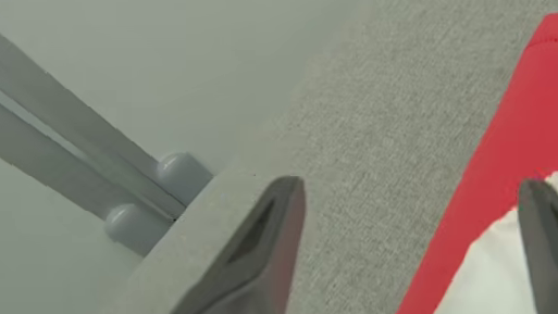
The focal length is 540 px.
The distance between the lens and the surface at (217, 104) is 597 mm.
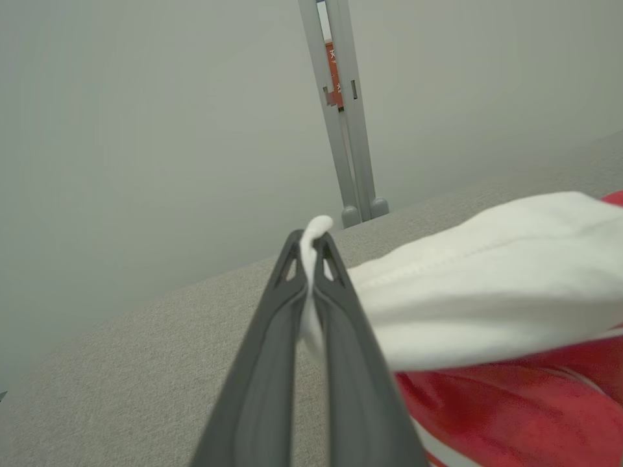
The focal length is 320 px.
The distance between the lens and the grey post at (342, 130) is 643 mm.
